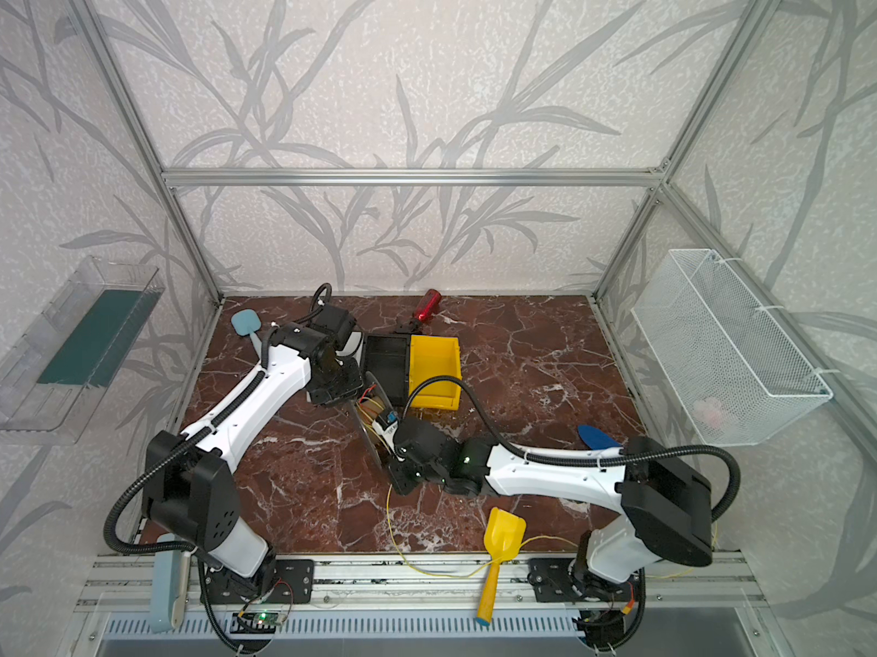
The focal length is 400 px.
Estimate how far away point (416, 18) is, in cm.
74.5
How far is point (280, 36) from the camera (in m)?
0.770
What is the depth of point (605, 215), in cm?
107.6
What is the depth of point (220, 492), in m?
0.437
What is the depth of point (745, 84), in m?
0.776
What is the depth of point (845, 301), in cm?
61.0
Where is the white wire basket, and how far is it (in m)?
(741, 369), 0.635 m
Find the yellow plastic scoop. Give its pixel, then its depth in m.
(504, 530), 0.804 m
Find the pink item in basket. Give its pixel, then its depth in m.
(710, 409), 0.744 m
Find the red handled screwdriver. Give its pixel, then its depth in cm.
(430, 302), 116.8 cm
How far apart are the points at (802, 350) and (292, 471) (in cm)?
94.9
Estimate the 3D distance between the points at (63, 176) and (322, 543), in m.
0.824
